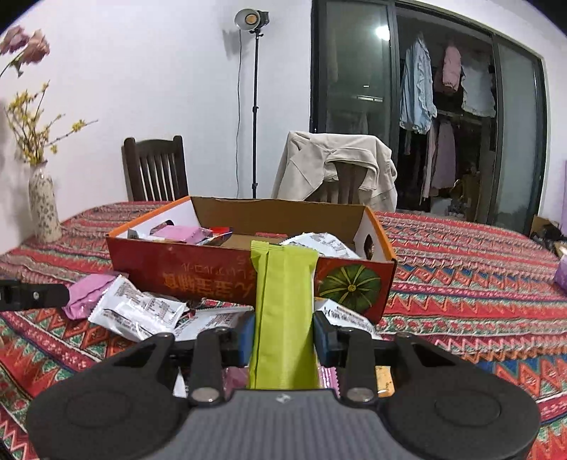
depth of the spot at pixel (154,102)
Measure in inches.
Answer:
35.4 in
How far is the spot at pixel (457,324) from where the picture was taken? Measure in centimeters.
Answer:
23.9 cm
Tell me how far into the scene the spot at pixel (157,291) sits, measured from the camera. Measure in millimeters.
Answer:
284 mm
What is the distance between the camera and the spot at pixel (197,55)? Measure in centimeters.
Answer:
110.9 cm
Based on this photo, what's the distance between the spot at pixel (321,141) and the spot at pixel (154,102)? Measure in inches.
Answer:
30.6 in
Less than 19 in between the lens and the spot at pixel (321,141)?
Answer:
no
